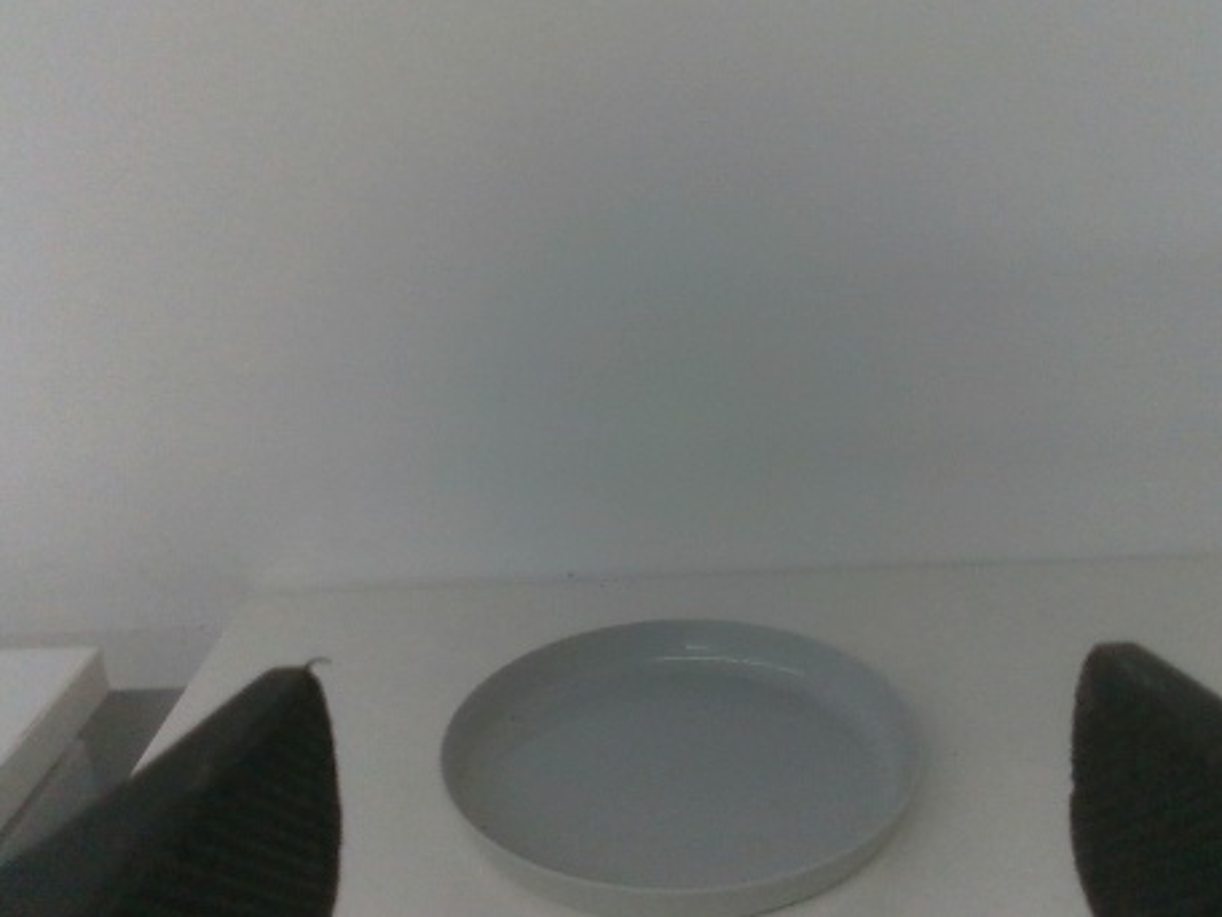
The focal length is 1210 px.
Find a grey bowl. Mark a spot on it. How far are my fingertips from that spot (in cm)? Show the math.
Where the fingertips would meet: pixel (716, 732), depth ≈ 11.9 cm
Grey bowl: pixel (682, 762), depth ≈ 48.1 cm
Ahead = object depth − fingertip depth = 48.1 − 11.9 = 36.2 cm
Right of the fingertips ≈ -0.2 cm
Down from the fingertips ≈ 9.9 cm
Straight-line distance = √(ahead² + right² + down²) = √(36.2² + (-0.2)² + 9.9²) = 37.5 cm
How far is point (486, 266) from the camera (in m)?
0.596
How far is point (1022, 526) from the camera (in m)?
0.655
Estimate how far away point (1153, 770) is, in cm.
10.1
